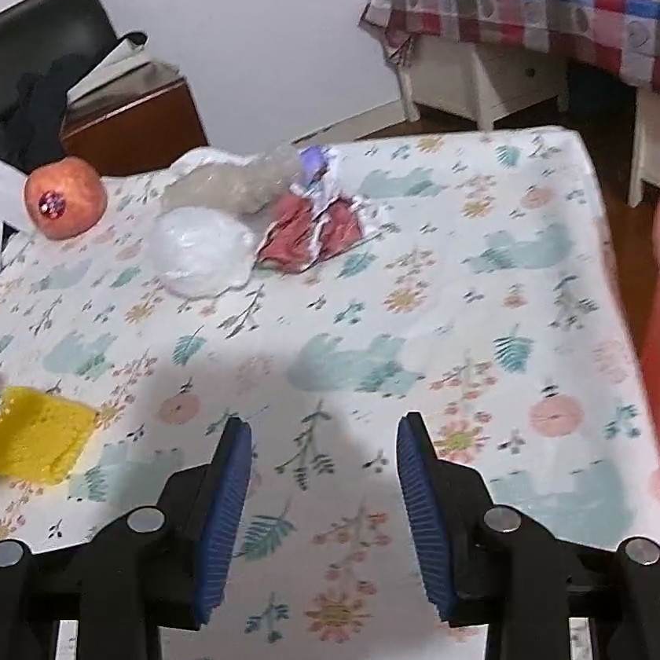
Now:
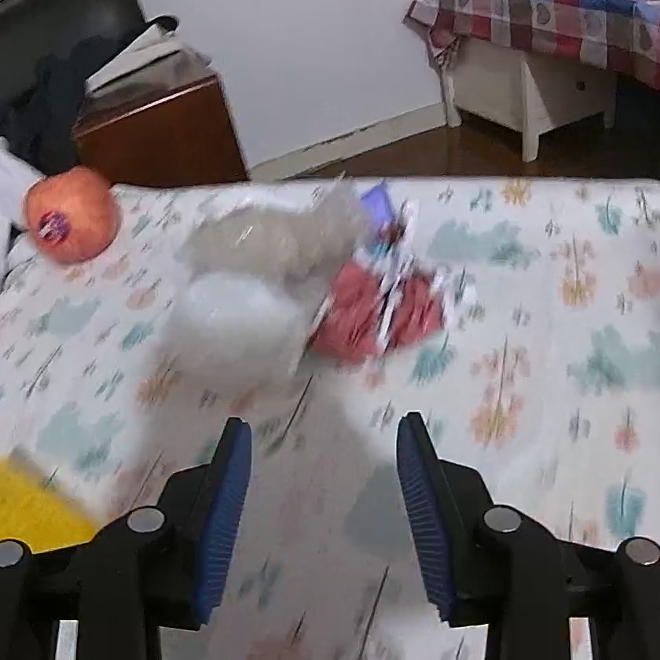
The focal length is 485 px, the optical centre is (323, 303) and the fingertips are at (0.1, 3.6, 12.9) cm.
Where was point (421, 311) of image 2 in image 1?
[344, 224]
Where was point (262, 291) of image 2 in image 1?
[220, 219]
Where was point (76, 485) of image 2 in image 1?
[79, 384]
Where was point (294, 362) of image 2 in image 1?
[247, 271]
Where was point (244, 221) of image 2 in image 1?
[205, 173]
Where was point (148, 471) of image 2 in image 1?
[136, 364]
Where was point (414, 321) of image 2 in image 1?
[338, 232]
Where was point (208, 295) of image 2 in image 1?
[179, 224]
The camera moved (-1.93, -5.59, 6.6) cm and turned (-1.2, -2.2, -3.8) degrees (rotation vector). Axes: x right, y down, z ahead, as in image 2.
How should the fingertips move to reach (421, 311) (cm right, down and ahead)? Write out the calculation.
In image 1: (344, 224)
Lens distortion: small
Without the rotation = (344, 224) rotated by (1.2, 2.2, 3.8) degrees = (368, 216)
Parallax in y = 216 − 311 = -95 px
Pixels from centre = 216 − 303 = -87 px
Depth = (focal length × move down − pixels from centre × move ahead) ÷ parallax = (485 × (-5.59) − (-87) × 6.6) ÷ (-95) = (-2711.15 − (-574.2)) ÷ (-95) = -2136.95 ÷ (-95) = 22.5 cm
Right of the camera = (x − centre x) × depth ÷ focal length = (421 − 323) × 22.5 ÷ 485 = 4.5 cm
Down from the camera = (y − centre y) × depth ÷ focal length = (311 − 303) × 22.5 ÷ 485 = 0.4 cm
Offset = (right, down, depth) − fingertips = (4.5, 0.4, 22.5) − (0.1, 3.6, 12.9) = (4.4, -3.2, 9.6) cm
Would the fingertips close on that exact spot? no
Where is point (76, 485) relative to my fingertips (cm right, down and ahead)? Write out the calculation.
In image 1: (79, 384)
Lens distortion: too large to triangulate
Depth ≈ 20.7 cm
Right of the camera ≈ -12.3 cm
Down from the camera ≈ 9.1 cm
Offset = (right, down, depth) − fingertips = (-12.3, 9.1, 20.7) − (0.1, 3.6, 12.9) = (-12.4, 5.5, 7.8) cm
Would the fingertips close on that exact spot? no
